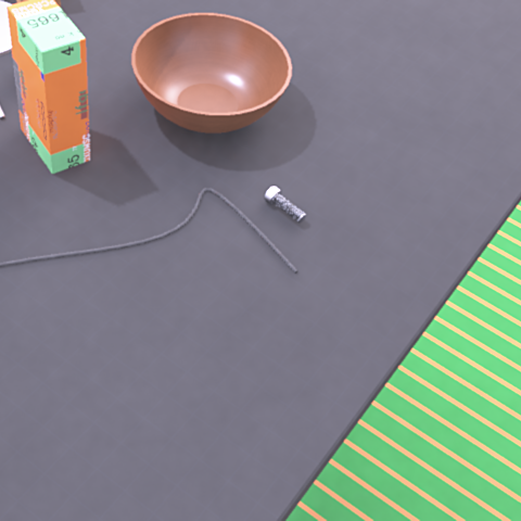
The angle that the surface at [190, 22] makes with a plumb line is 15 degrees.
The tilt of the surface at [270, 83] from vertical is 33 degrees.
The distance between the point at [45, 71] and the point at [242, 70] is 24.5cm.
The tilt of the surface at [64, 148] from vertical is 0 degrees.
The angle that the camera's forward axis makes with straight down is 40 degrees.
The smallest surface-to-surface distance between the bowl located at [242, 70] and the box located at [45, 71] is 6.1cm.
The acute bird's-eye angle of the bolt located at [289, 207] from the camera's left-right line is 44 degrees.
